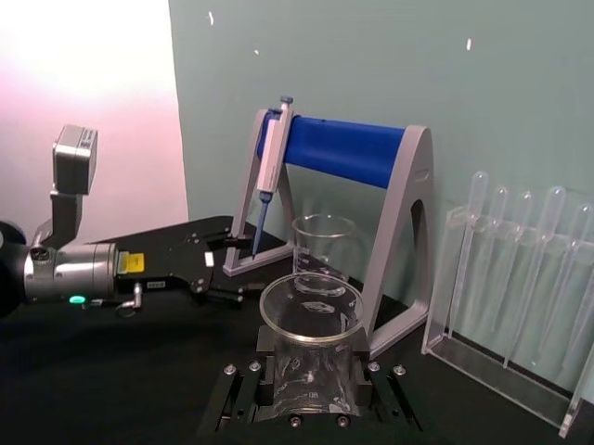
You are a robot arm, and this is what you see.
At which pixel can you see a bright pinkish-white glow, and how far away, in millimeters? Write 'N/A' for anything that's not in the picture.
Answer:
94,65, 876 mm
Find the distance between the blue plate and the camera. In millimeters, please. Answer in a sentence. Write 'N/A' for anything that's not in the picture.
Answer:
N/A
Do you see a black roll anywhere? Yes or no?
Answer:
No.
